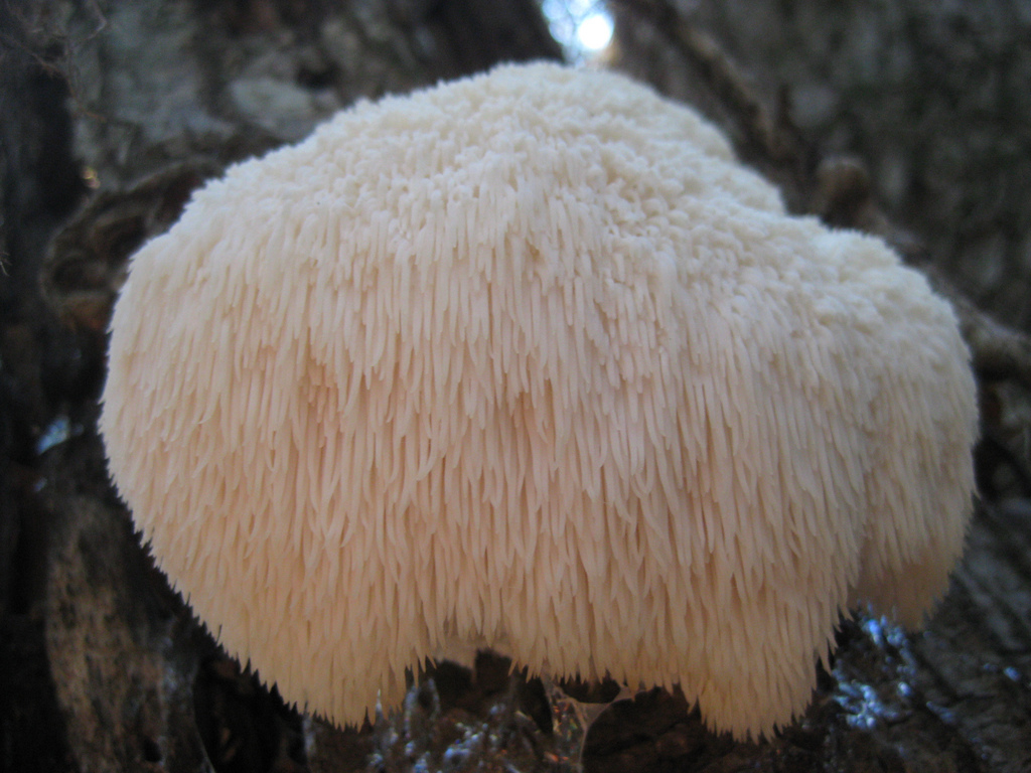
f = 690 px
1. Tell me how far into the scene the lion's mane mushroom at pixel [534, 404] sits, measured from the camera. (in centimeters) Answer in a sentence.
The estimated depth of the lion's mane mushroom at pixel [534, 404] from the camera is 14.6 centimeters.
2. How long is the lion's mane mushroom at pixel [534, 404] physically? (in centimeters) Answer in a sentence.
The span of the lion's mane mushroom at pixel [534, 404] along its longest direction is 19.0 centimeters.
